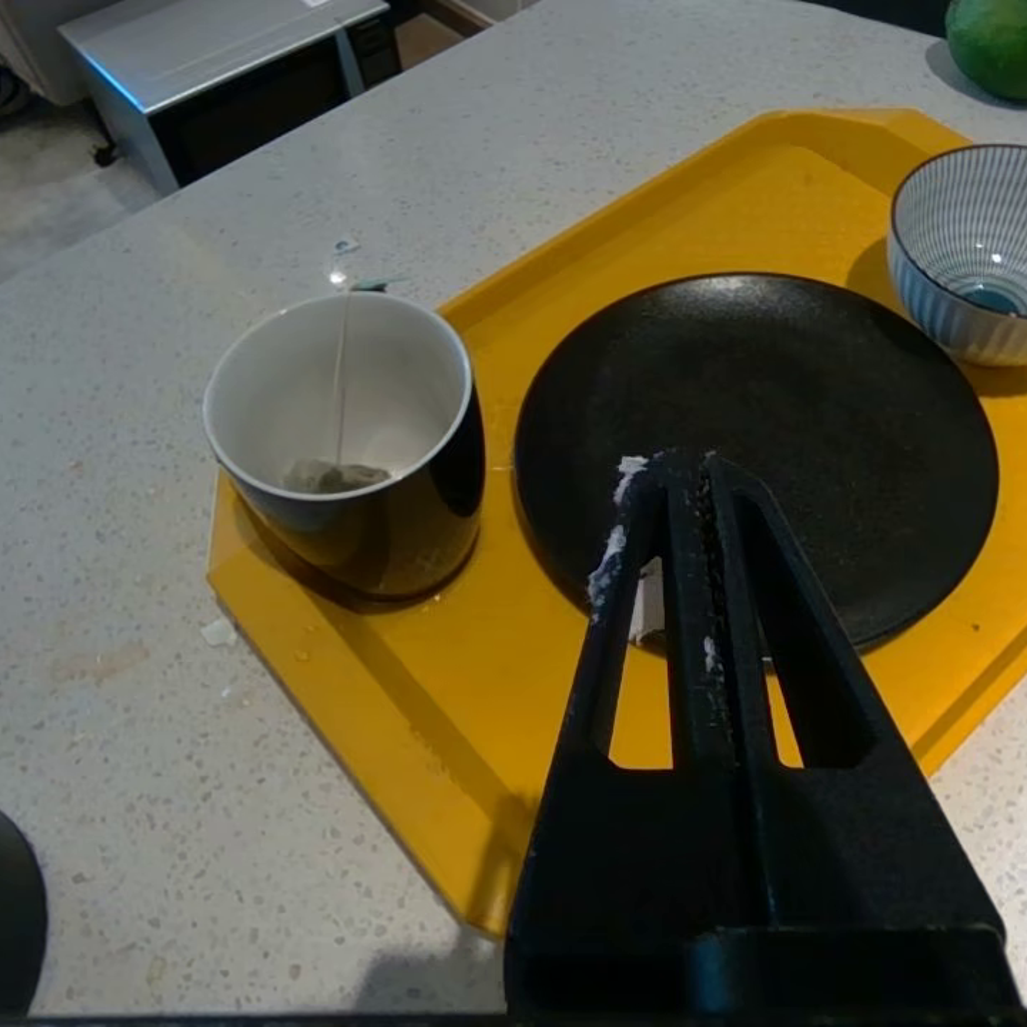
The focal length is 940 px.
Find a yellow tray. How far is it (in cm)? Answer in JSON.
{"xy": [427, 682], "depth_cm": 36.0}
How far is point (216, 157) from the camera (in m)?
1.647
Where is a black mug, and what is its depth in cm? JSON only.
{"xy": [318, 401], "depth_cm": 35.6}
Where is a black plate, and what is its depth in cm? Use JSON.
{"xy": [762, 368], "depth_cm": 43.7}
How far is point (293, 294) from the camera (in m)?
0.480
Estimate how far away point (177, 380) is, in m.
0.449
